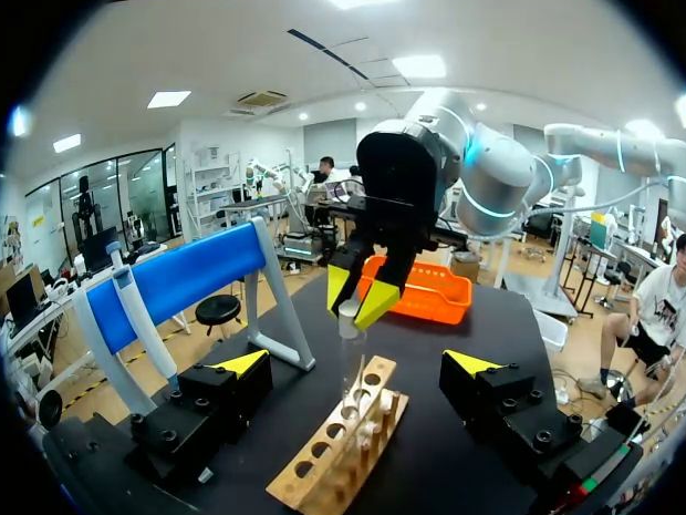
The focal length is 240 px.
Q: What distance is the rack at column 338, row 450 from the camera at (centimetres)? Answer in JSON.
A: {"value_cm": 18.0}
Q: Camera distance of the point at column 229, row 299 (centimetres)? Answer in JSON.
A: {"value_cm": 138.8}
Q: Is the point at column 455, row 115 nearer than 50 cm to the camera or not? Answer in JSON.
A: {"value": true}
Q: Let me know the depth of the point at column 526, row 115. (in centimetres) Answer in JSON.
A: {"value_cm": 271.3}
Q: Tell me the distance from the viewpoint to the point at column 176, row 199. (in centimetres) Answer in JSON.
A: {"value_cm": 439.9}
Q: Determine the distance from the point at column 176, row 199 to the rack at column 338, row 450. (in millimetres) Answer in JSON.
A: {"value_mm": 5971}
